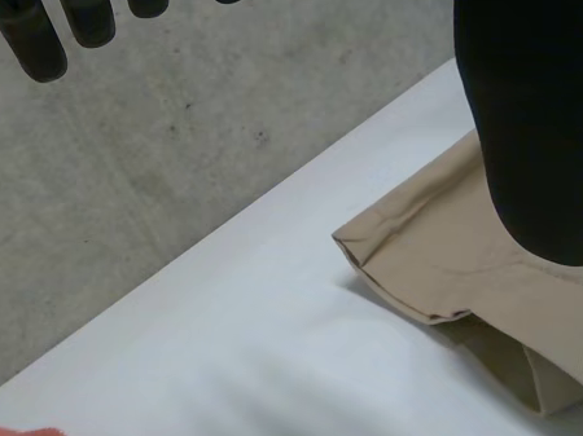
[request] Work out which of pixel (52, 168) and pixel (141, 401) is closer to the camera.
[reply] Pixel (141, 401)
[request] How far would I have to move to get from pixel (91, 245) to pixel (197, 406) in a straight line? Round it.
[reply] 36 cm
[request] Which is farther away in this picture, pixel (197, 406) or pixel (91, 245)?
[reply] Pixel (91, 245)
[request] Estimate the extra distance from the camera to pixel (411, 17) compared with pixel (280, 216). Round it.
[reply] 29 cm
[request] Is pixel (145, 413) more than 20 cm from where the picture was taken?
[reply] Yep
